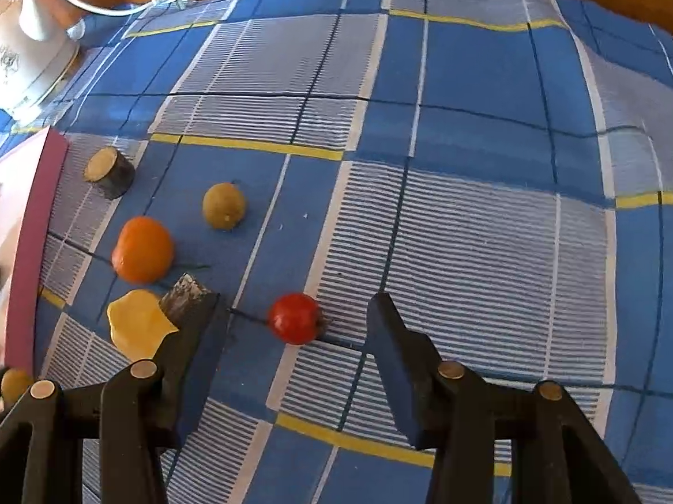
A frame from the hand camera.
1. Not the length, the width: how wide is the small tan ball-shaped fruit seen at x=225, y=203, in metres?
0.027 metres
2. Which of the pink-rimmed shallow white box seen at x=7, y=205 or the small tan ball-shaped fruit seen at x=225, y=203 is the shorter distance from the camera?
the small tan ball-shaped fruit
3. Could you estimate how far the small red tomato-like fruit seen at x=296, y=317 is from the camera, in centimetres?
15.8 centimetres
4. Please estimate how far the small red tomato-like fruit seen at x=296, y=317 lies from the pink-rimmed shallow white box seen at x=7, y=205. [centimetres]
35.8 centimetres
